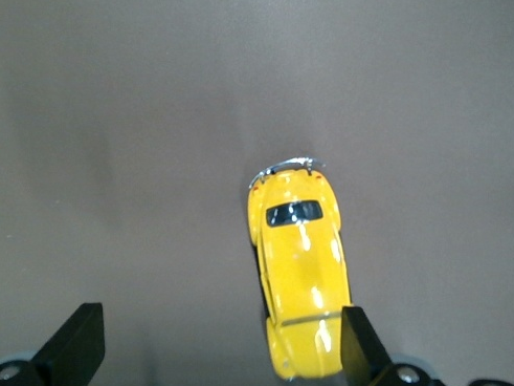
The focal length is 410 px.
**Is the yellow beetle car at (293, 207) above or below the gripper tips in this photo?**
above

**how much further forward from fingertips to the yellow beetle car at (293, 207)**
3.3 cm

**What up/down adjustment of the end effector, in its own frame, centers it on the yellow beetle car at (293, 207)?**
up 3.7 cm

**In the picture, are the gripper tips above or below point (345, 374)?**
above

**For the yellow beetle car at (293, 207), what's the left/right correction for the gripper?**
right 3.1 cm

